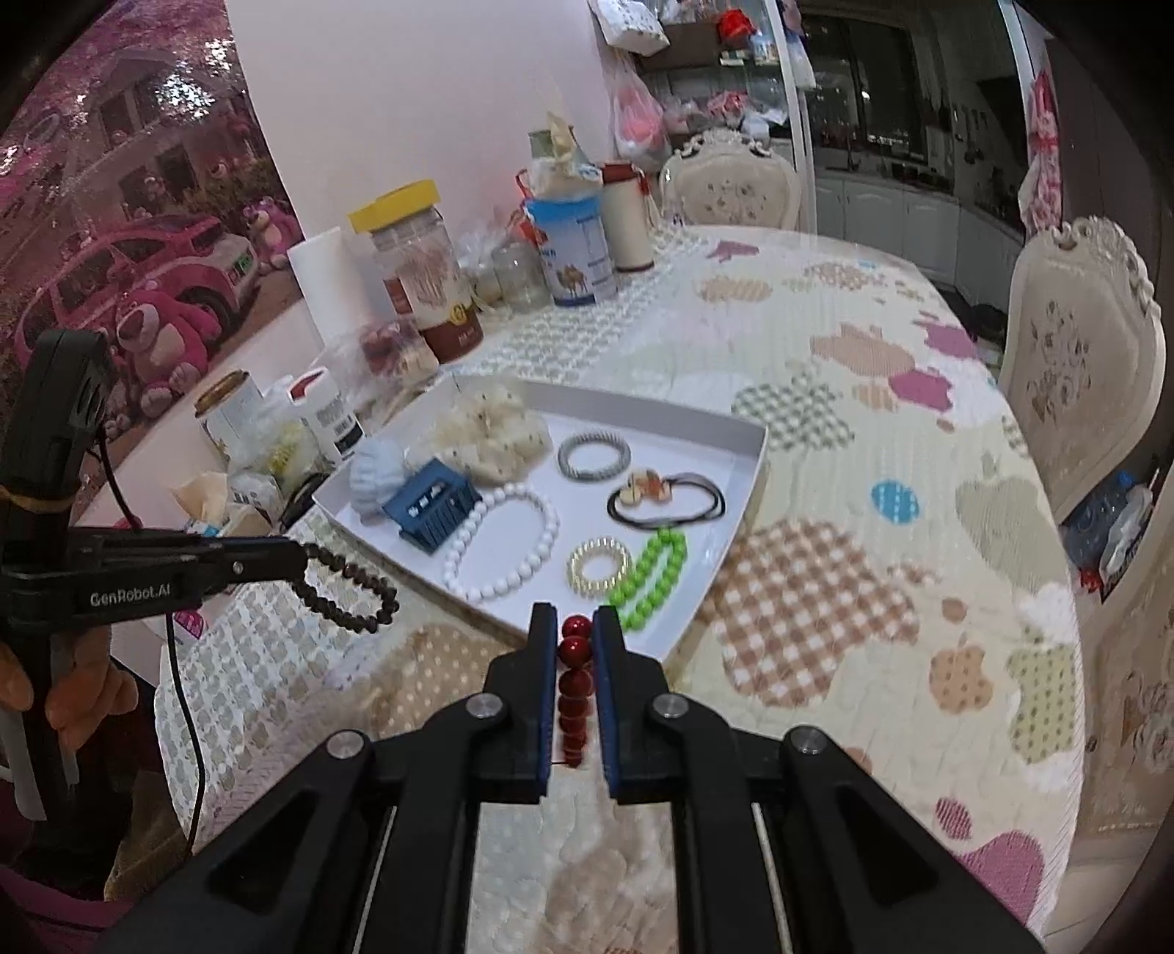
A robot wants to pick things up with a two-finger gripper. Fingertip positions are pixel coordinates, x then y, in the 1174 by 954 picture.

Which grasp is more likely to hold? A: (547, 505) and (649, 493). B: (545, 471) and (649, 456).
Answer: B

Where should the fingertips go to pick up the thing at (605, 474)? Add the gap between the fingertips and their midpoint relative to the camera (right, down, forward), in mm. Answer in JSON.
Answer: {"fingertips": [[549, 470], [642, 448]], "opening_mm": 79, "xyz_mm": [24, -35, 364]}

